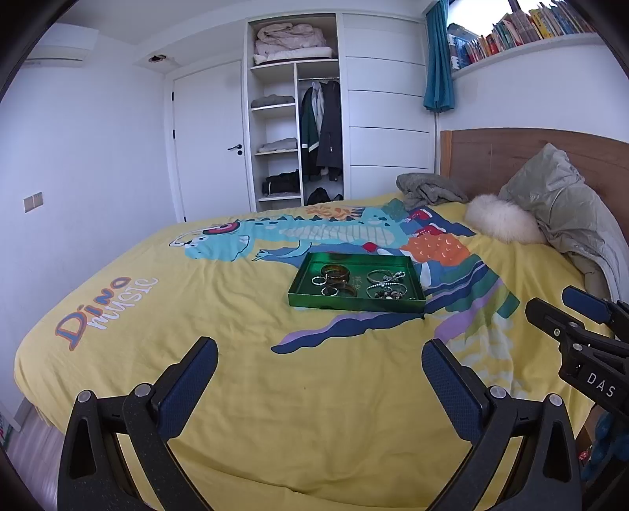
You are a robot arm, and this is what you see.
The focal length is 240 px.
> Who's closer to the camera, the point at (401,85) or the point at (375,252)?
The point at (375,252).
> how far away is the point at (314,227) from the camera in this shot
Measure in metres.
1.01 meters.
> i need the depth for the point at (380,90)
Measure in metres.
1.41 meters.
